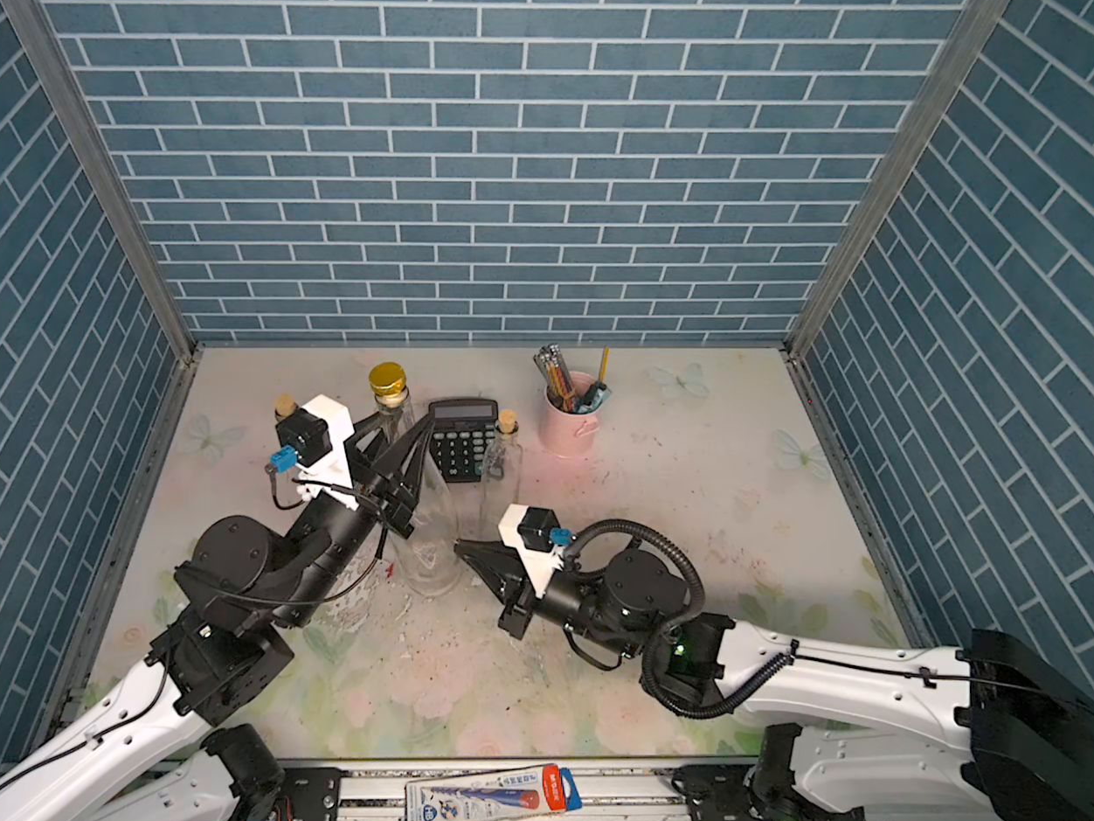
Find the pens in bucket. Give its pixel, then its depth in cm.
(549, 359), 97.0 cm
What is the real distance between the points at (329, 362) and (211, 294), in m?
0.246
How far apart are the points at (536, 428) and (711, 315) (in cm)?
42.7
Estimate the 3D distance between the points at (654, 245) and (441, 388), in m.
0.445
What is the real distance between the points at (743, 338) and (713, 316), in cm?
9.3
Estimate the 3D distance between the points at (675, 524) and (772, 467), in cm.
21.4
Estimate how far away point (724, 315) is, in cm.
122.6
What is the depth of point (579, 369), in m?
1.027
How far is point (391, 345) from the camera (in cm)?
127.1
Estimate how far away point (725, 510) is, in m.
1.012
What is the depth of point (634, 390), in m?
1.162
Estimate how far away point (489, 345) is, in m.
1.268
